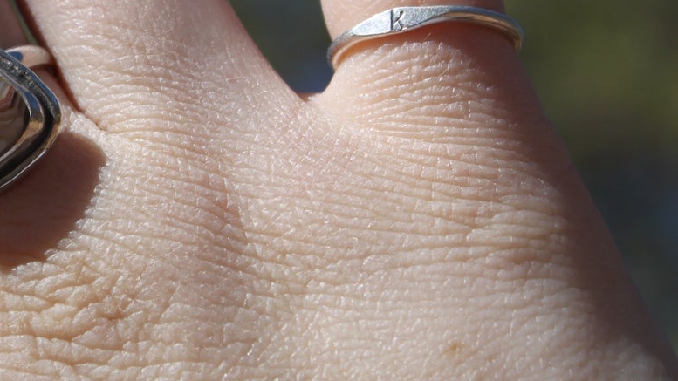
camera depth of the thin silver ring at <418, 23> ... 21 cm
the thin silver ring at <418, 23> longest visible dimension ... 2 cm
